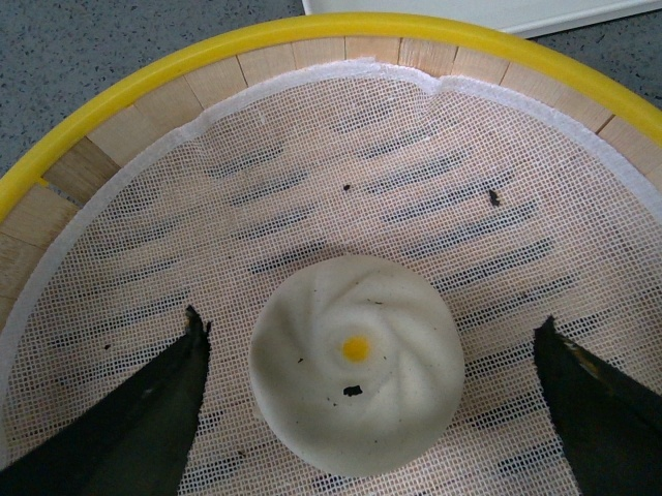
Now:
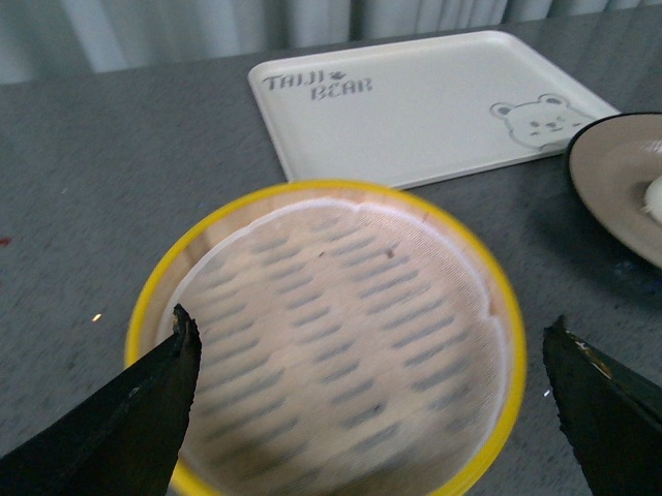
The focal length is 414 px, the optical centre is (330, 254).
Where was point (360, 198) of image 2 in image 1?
[445, 64]
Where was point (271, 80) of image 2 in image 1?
out of view
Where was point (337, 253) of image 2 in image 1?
[381, 186]
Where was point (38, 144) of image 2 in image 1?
out of view
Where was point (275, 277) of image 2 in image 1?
[250, 233]
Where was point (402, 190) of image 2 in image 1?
[524, 41]
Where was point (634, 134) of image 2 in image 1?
out of view
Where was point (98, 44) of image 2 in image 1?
out of view
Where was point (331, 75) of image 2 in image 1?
out of view
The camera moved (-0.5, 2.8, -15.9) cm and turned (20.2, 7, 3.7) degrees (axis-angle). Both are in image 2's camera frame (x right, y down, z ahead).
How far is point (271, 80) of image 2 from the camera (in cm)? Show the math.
Match in image 1: out of view, so can't triangulate
Depth: about 52.7 cm
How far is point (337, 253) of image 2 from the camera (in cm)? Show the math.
Match in image 1: (381, 186)
Lens distortion: small
With the camera's turn undone = (381, 186) rotated by (-20.2, -7, -3.7) degrees = (330, 332)
Shift in y = 332 - 253 = 79 px
Pixels from centre = 332 - 254 = 78 px
Depth = (focal length * move down - pixels from centre * move ahead) / shift = (414 * 2.8 - 78 * (-15.9)) / 79 = (1159.2 - (-1240.2)) / 79 = 2399.4 / 79 = 30.4 cm
